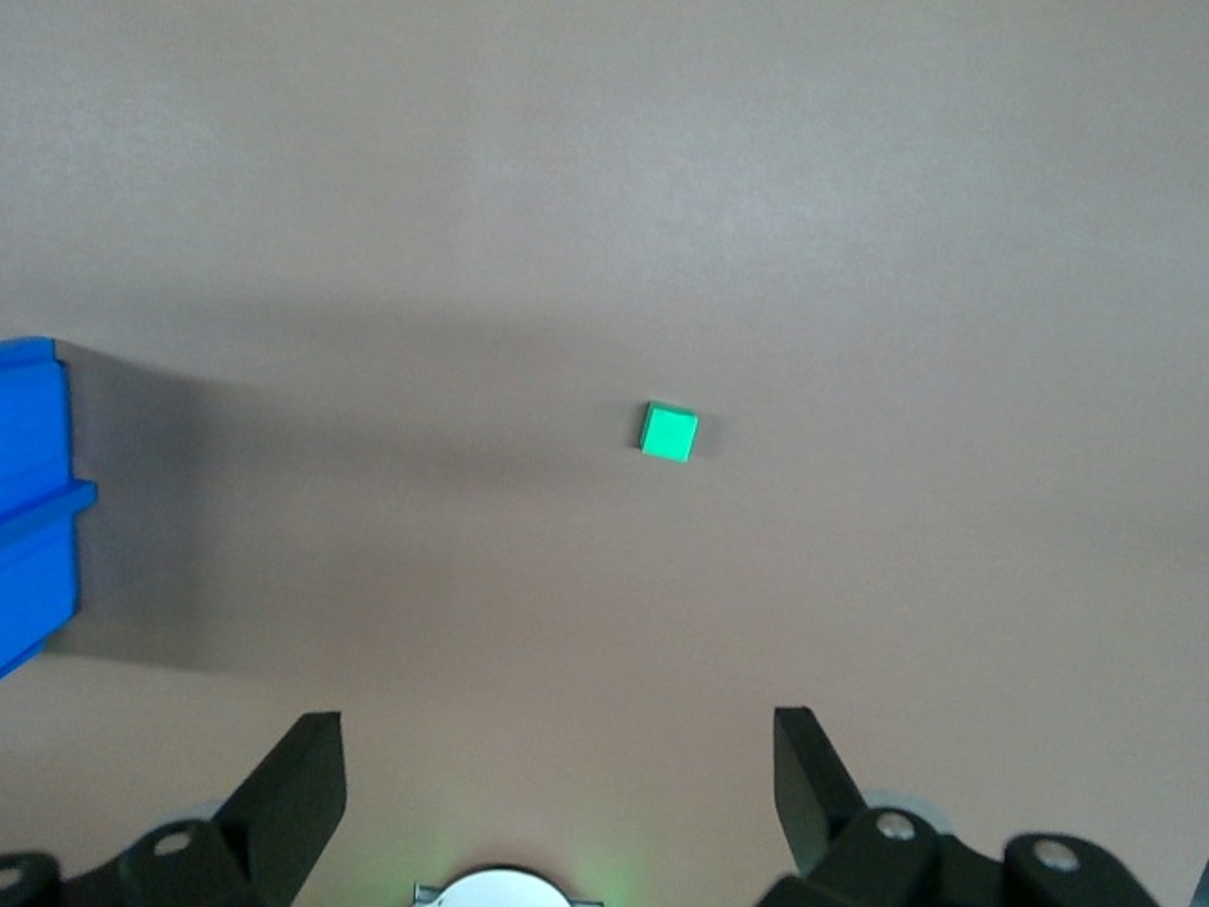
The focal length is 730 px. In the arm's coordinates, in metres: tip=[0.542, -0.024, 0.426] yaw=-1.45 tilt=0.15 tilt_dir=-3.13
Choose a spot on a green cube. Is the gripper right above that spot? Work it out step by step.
Green cube: pixel (669, 429)
Spot straight below the gripper: (598, 390)
Offset right in the picture: about 0.054 m
Offset up in the picture: about -0.025 m
Picture right, in the arm's axes = (cos(yaw), sin(yaw)) = (cos(-1.45), sin(-1.45)) = (0.121, -0.993)
Picture up, in the arm's axes = (-sin(yaw), cos(yaw)) = (0.993, 0.121)
Move = offset right * picture right + offset up * picture up = 0.054 * (0.121, -0.993) + (-0.025) * (0.993, 0.121) = (-0.018, -0.057) m
Target = tip + move = (0.542, -0.024) + (-0.018, -0.057) = (0.524, -0.081) m
Distance to move = sqrt((-0.018)^2 + (-0.057)^2) = 0.060 m
Lined up (within 0.02 m)? 0.060 >= 0.02, so no
